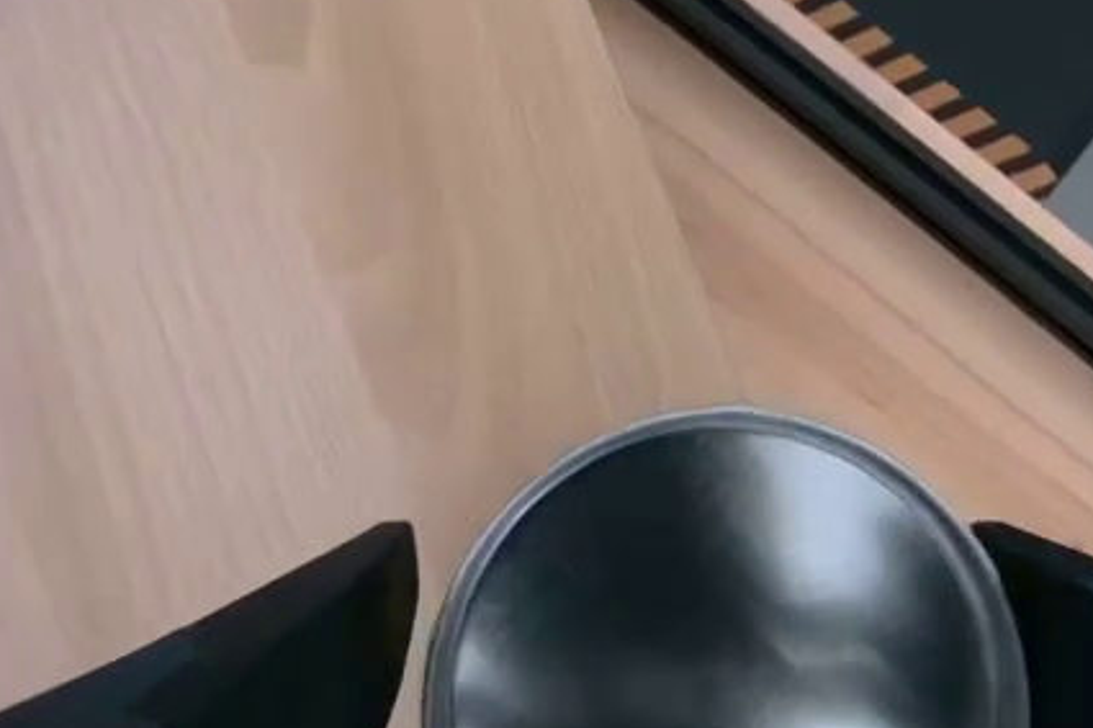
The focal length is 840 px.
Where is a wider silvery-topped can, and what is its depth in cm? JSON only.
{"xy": [723, 677], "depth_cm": 9.6}
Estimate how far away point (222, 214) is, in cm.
19.7
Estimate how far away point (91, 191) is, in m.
0.197
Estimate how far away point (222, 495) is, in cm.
19.1
